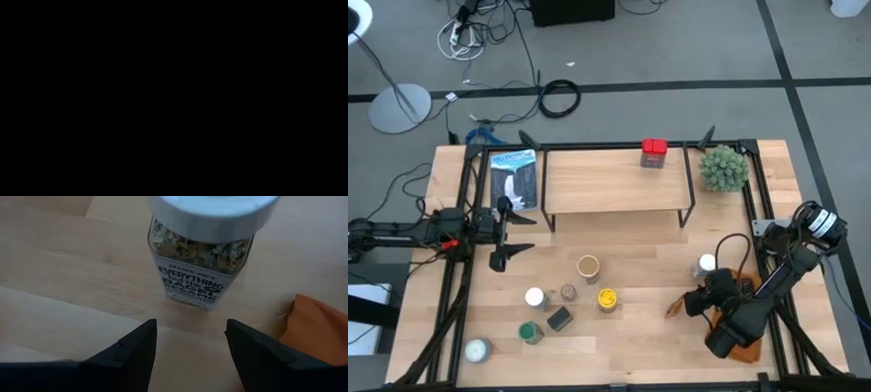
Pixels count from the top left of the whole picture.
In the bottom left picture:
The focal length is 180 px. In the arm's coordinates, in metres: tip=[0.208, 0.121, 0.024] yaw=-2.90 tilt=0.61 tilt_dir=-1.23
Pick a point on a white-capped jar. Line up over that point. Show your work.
White-capped jar: at (201, 248)
Going straight down, the gripper lands at: (191, 328)
Error right in the picture ≈ 0.003 m
Error up in the picture ≈ 0.025 m
Picture right, in the arm's axes = (cos(yaw), sin(yaw)) = (cos(-2.90), sin(-2.90)) = (-0.971, -0.239)
Picture up, in the arm's axes = (-sin(yaw), cos(yaw)) = (0.239, -0.971)
Move = error right × picture right + error up × picture up = 0.003 × (-0.971, -0.239) + 0.025 × (0.239, -0.971) = (0.003, -0.025) m
New position = tip + move = (0.208, 0.121) + (0.003, -0.025) = (0.211, 0.096) m
Length of the move = √(0.003² + (-0.025)²) = 0.025 m
Lined up before moving (within 0.02 m)? 0.025 ≥ 0.02, so no
